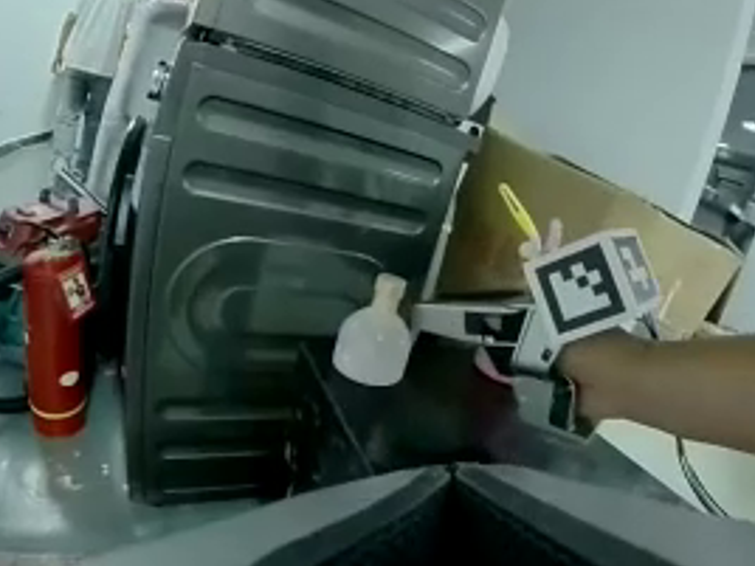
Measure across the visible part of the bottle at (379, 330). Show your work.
True size ~ 7.3 cm
Edges: (344, 320), (411, 339)
Size in pixels = sqrt((411 - 344)**2 + (339 - 320)**2) = 70 px
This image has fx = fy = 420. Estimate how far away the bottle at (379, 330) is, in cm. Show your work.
Depth = focal length * true size / size in pixels = 420 * 7.3 / 70 = 43.8 cm
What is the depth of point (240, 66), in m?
0.524
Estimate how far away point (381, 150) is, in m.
0.690
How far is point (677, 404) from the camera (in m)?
0.258
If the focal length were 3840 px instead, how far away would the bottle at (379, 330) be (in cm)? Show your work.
Depth = focal length * true size / size in pixels = 3840 * 7.3 / 70 = 400.5 cm
